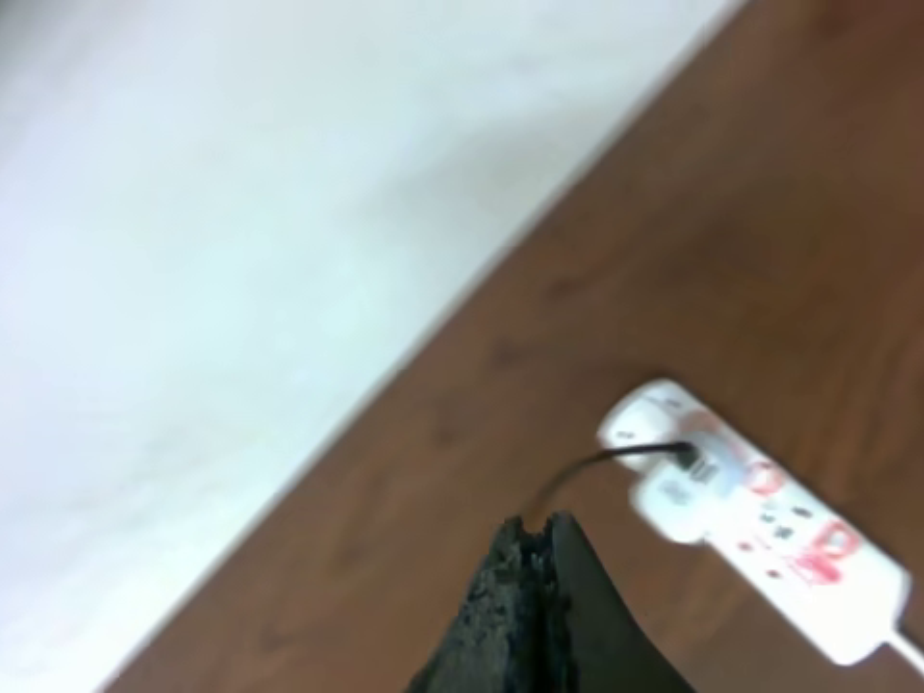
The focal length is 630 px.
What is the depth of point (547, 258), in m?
0.594
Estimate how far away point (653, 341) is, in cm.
51.2
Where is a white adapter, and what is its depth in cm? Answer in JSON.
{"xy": [718, 499], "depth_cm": 39.3}
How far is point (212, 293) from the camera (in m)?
0.446
